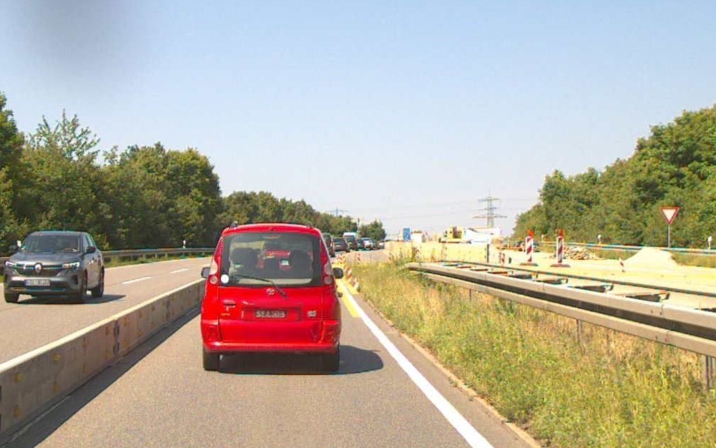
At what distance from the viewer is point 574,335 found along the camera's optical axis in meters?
12.6

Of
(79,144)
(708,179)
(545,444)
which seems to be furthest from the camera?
(708,179)

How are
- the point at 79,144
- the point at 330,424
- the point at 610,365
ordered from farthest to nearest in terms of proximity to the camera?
the point at 79,144
the point at 610,365
the point at 330,424

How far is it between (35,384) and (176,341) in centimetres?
764

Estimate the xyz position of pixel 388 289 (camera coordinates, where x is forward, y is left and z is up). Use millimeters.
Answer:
(26623, -705, -1427)

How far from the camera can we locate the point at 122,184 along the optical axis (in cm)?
7770

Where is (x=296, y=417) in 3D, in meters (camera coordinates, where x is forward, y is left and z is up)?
(9.93, 0.53, -1.59)

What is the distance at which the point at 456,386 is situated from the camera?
1217 cm

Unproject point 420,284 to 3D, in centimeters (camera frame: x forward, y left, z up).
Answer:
(2609, -141, -130)

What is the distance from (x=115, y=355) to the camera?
13296 mm

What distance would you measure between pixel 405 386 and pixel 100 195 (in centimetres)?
6589

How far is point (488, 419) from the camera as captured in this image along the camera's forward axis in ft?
32.8

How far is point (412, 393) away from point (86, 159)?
179 ft

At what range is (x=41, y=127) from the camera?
6223cm

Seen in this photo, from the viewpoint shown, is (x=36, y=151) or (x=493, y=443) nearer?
(x=493, y=443)

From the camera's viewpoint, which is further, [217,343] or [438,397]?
[217,343]

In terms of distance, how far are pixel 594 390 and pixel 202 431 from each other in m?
3.13

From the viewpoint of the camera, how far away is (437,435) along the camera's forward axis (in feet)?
30.1

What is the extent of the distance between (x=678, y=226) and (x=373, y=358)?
61.3m

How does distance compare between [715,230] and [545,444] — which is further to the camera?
[715,230]

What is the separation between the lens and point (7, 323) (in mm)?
19836

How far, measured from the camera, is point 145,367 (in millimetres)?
13471

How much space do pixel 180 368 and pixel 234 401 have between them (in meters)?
2.83
